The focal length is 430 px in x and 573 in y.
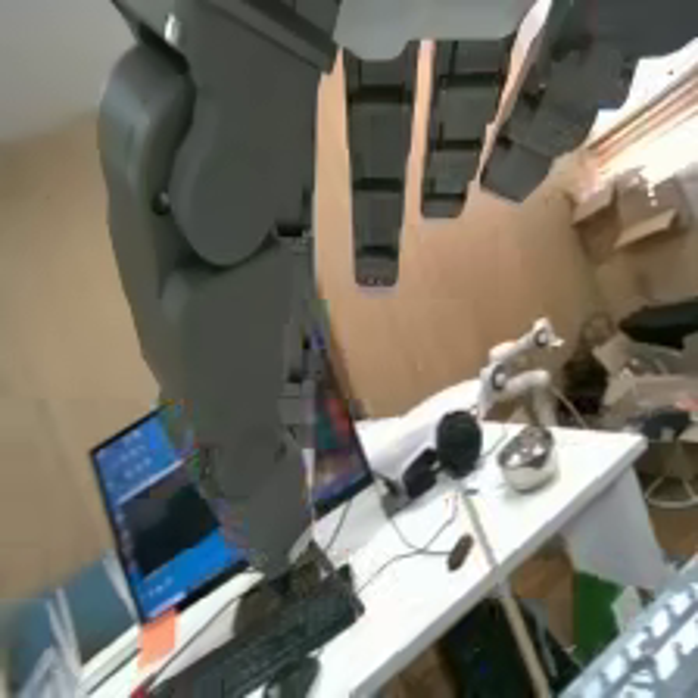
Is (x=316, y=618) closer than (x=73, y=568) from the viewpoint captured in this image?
Yes

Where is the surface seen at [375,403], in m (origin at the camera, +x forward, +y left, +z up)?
(2.545, -0.130, -0.251)

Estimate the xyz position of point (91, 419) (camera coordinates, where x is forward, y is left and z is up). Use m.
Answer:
(2.467, 1.523, -0.314)

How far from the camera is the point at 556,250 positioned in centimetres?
309.2

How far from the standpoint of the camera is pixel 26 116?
89.63 inches

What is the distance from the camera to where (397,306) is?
8.675 ft

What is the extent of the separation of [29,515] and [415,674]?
7.219 feet

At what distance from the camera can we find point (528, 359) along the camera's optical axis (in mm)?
2903

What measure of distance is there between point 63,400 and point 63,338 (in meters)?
0.275

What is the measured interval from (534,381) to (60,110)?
2.956 meters

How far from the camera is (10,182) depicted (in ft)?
8.148

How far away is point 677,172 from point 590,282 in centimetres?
73.7

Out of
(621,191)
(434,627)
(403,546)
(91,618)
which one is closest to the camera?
(434,627)

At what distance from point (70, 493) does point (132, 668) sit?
174.5 centimetres

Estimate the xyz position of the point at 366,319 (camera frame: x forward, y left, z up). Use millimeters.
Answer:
(2584, -75, 128)

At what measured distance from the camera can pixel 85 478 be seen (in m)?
2.427

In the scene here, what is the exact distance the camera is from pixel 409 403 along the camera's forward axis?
259.3 cm

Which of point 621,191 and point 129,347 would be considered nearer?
point 129,347

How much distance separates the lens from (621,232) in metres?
2.984

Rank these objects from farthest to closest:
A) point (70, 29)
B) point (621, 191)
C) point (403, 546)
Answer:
point (621, 191)
point (70, 29)
point (403, 546)

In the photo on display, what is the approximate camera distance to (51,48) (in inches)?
75.91

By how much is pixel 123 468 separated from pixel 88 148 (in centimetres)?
227.7
